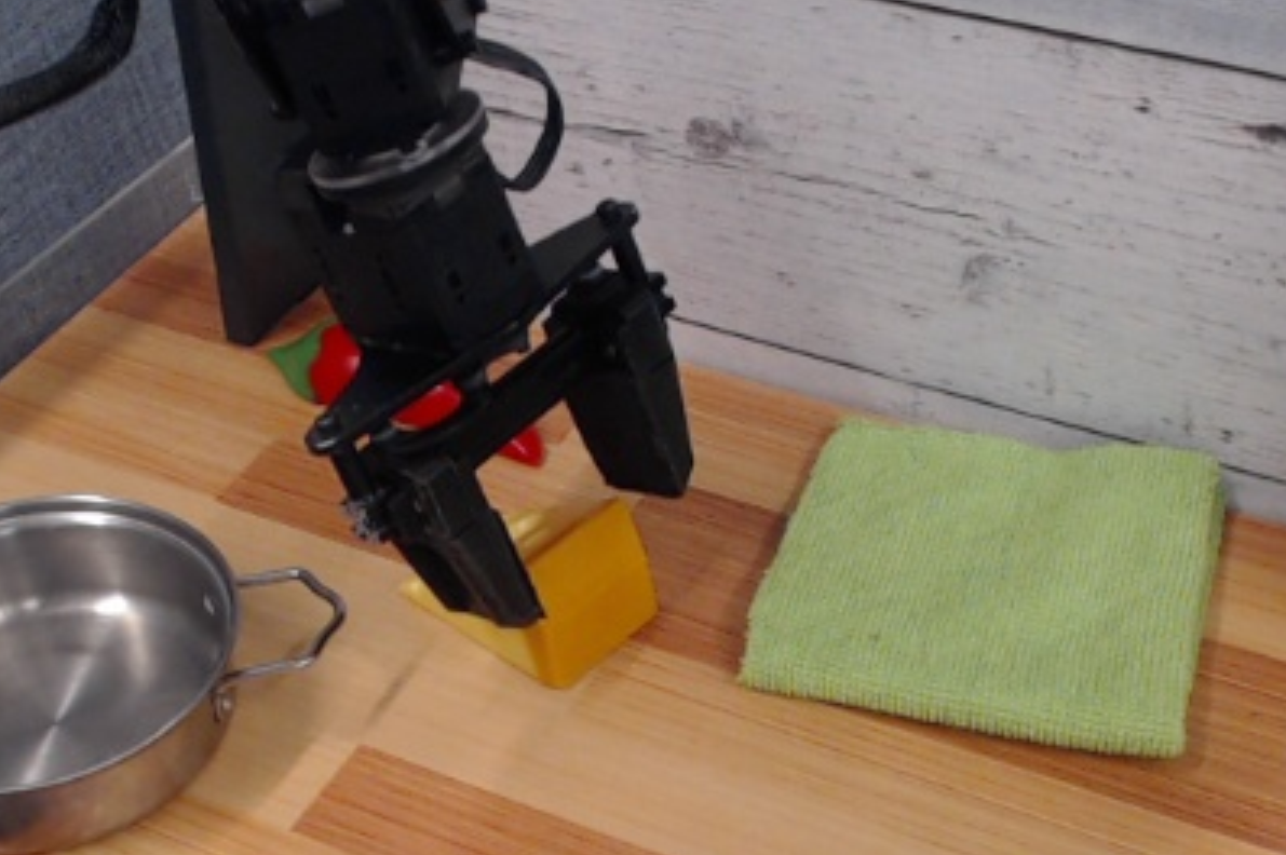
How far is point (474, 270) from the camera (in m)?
0.430
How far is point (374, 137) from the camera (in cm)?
41.1
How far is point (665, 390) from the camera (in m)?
0.474
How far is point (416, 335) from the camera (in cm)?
44.1
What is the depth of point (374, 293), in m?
0.442
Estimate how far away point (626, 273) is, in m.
0.474
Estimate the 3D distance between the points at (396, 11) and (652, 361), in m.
0.107
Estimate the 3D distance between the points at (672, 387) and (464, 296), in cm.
6.6
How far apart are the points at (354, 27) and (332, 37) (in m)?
0.005
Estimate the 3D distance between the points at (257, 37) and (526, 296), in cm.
7.9
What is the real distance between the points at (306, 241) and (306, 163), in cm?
2.0
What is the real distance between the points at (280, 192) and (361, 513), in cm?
7.5
